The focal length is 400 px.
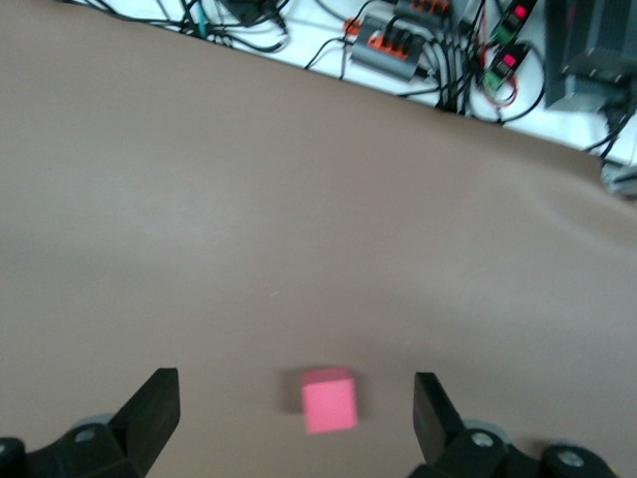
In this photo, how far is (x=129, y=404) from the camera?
12.1cm

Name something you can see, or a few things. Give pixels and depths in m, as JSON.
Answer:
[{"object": "red cube", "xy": [329, 401], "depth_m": 0.490}]

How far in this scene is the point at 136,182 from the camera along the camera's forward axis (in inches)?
21.67

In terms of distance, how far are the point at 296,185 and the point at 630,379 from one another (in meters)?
0.552

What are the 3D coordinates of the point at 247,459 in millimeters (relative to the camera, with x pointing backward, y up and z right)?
(-540, -302, -97)

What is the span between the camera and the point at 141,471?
0.124m

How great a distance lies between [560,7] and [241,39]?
442 millimetres

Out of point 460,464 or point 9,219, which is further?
point 9,219

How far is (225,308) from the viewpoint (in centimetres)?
54.8

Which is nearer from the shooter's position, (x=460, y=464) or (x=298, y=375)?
(x=460, y=464)

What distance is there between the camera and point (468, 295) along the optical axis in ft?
1.838

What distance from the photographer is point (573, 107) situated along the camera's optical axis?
1.847 ft

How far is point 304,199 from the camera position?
55.8 centimetres

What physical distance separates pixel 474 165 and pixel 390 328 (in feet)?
0.853

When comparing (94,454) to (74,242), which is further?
(74,242)

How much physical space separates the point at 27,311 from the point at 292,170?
40.6 cm

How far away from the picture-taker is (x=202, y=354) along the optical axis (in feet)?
1.785

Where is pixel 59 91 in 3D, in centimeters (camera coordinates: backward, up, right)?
(-55.2, 20.3, -35.7)
